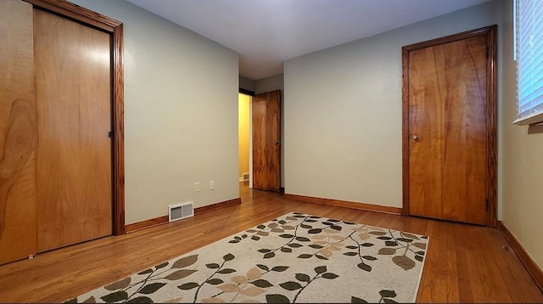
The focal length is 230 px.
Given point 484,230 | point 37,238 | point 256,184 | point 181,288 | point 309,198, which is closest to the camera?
point 181,288

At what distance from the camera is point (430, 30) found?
2.57 m

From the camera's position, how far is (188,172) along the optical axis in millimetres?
2758

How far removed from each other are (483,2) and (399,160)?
175 cm

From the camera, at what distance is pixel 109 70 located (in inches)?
84.7

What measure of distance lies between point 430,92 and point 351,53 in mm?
1097

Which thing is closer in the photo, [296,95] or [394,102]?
[394,102]

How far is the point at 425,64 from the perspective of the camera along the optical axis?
2.61 m

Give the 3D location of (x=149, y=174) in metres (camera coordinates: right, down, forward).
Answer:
(-1.27, 0.24, 2.39)

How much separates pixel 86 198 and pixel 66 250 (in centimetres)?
42

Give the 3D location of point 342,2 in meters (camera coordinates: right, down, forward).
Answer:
(0.70, -1.48, 2.25)

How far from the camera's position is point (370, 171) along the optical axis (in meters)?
2.95

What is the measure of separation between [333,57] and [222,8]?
5.44 feet

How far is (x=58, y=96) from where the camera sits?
1876 mm

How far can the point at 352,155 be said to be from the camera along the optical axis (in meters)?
3.09

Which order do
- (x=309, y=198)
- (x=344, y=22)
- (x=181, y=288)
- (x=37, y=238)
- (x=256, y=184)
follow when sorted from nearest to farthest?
1. (x=181, y=288)
2. (x=37, y=238)
3. (x=344, y=22)
4. (x=309, y=198)
5. (x=256, y=184)

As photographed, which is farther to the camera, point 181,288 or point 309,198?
point 309,198

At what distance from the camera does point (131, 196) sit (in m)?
2.25

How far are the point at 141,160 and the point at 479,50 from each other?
3.63 meters

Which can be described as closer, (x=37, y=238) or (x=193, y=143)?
(x=37, y=238)

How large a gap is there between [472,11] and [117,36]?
11.6ft

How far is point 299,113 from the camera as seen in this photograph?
3.62m

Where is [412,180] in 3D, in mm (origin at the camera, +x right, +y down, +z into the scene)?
(1656, 333, 2678)
